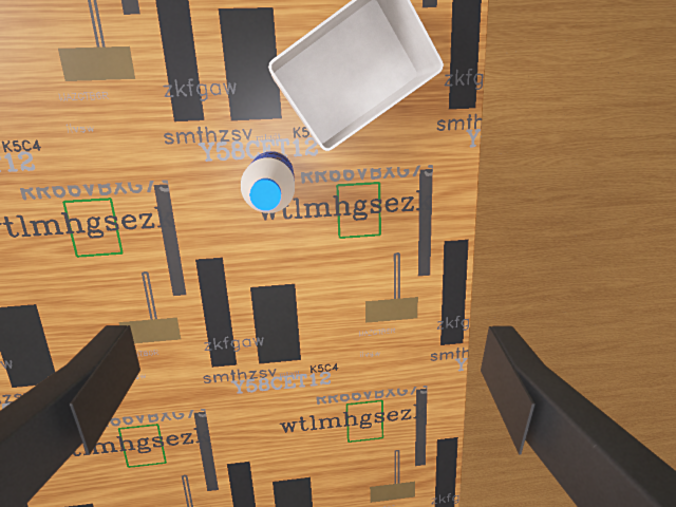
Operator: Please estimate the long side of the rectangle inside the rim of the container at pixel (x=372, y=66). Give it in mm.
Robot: 157
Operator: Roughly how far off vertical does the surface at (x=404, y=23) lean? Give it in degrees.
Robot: 0
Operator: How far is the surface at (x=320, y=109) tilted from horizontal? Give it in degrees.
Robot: 0
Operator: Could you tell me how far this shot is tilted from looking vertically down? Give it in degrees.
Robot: 19
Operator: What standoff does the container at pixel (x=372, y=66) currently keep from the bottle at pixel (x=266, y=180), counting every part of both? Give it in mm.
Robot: 43
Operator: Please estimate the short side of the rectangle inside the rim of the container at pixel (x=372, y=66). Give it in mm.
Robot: 107
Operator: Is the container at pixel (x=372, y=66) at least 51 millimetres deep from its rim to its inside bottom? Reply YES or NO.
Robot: YES
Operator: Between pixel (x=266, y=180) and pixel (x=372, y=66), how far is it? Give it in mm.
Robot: 250
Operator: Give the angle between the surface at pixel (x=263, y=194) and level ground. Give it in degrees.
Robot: 0
